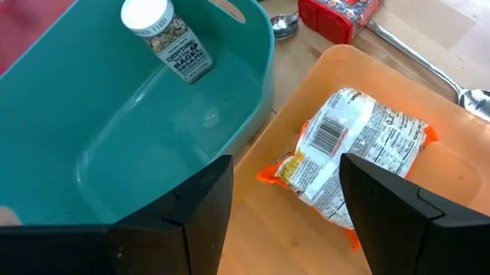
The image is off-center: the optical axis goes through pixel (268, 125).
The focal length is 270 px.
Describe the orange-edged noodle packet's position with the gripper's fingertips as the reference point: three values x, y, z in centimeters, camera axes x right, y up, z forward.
(6.8, 1.0, 12.2)
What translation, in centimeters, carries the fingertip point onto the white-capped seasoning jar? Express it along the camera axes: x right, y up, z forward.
(-10.4, 9.8, 13.8)
